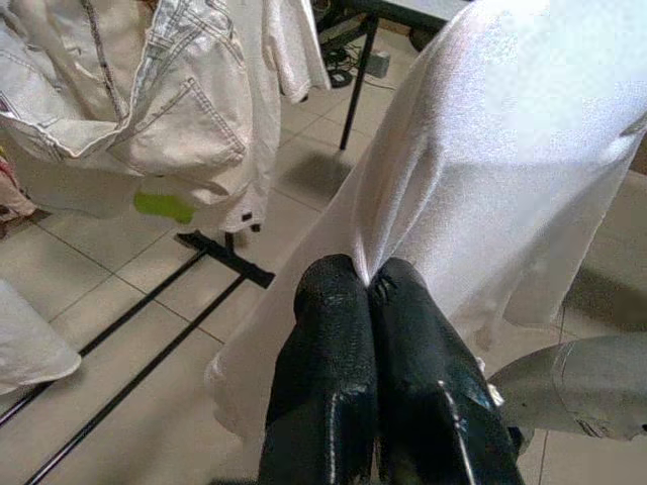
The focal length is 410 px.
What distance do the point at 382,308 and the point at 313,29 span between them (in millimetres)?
699

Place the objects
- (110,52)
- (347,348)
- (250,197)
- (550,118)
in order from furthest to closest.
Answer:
(250,197) > (110,52) > (550,118) > (347,348)

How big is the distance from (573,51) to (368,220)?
0.061 meters

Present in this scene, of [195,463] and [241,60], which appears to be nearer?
[241,60]

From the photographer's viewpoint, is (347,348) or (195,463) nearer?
(347,348)

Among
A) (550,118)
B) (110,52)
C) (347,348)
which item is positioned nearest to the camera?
(347,348)

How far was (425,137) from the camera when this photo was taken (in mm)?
75

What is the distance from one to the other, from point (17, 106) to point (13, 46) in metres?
0.089

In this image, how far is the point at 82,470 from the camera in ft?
2.523

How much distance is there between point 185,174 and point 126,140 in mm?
114

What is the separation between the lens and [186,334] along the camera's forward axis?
944mm

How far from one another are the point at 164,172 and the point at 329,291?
570 millimetres

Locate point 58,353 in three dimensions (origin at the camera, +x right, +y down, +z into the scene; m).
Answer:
(-0.445, 0.184, 0.675)

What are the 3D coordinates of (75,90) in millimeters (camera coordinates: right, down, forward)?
(-354, -214, 573)

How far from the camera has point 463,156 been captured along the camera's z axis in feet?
0.287

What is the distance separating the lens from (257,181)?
781mm

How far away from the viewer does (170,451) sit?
2.652 ft

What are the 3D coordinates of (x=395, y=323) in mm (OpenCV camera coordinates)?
(11, 13, 67)

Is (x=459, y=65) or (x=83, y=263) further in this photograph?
(x=83, y=263)

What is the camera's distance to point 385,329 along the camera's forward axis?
0.222ft

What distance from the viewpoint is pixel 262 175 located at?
2.576 ft

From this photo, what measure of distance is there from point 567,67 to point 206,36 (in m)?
0.495

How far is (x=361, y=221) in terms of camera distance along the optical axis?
82mm
